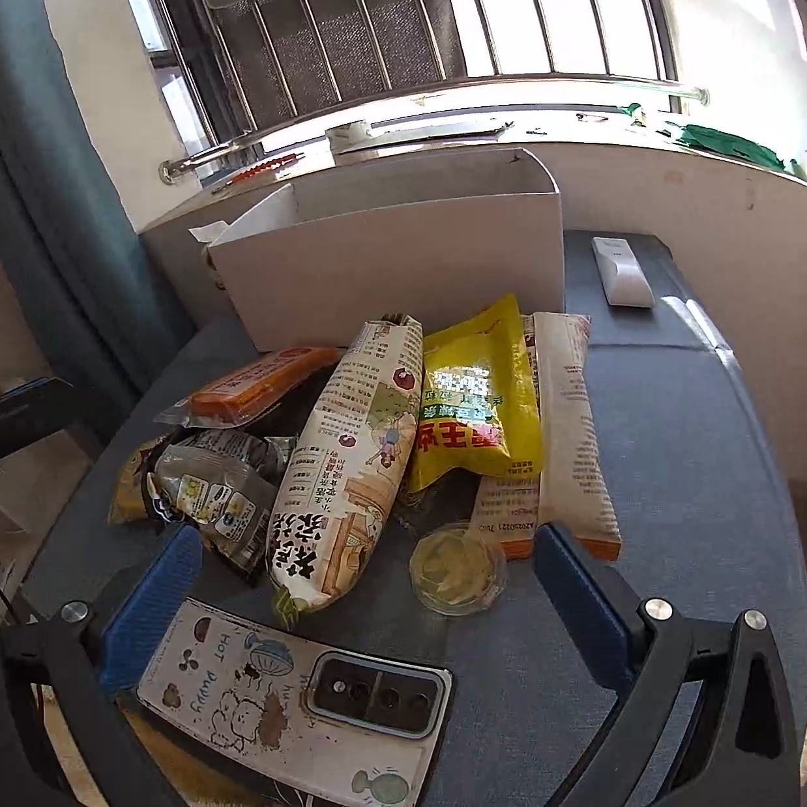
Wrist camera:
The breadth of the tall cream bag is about 51 mm.
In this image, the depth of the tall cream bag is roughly 175 mm.
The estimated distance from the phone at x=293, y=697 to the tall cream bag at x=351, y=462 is 116 mm.
